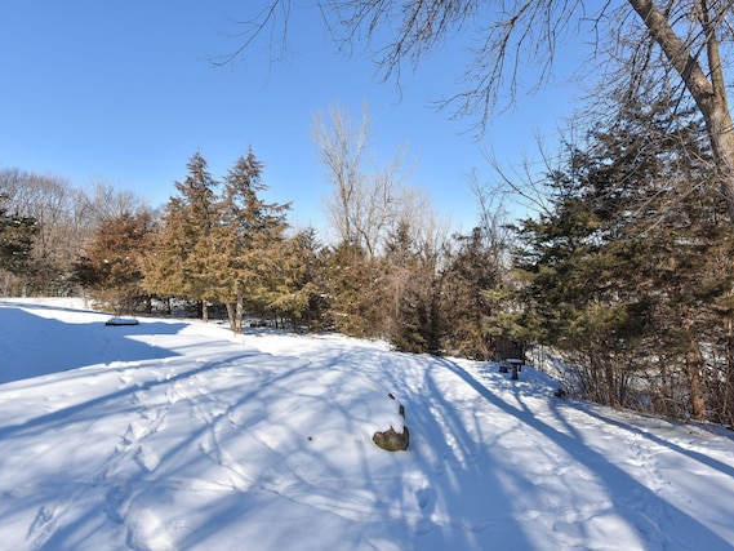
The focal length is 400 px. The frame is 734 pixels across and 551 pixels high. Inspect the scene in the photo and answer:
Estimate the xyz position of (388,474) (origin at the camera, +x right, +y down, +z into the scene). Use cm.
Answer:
(21, 182, 365)

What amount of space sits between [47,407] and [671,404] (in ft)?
29.0

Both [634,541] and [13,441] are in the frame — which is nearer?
[634,541]

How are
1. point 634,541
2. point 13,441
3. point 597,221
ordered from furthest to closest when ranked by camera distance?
point 597,221
point 13,441
point 634,541

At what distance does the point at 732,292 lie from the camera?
5603 millimetres

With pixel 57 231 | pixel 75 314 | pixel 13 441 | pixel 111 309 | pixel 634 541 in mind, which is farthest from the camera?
pixel 57 231

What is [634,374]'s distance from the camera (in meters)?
6.90

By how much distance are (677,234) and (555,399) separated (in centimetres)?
358

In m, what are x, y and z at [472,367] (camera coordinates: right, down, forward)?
(2.74, 2.36, 10.21)

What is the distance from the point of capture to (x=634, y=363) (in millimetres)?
6602

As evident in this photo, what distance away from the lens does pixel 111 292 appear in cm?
2104

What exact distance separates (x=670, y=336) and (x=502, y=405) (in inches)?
110

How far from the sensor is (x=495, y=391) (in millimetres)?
7936

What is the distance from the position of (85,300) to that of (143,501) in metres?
26.4

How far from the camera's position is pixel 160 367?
6.37 metres

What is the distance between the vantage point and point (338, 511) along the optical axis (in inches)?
112

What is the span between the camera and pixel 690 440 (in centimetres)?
463

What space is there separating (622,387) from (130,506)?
772 cm

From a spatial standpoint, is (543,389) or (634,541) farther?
(543,389)

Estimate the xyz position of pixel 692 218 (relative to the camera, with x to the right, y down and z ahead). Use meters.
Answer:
(4.94, -0.86, 5.88)

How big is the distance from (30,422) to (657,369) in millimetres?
8432

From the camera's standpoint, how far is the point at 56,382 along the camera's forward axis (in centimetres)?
495

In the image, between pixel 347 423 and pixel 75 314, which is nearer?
pixel 347 423
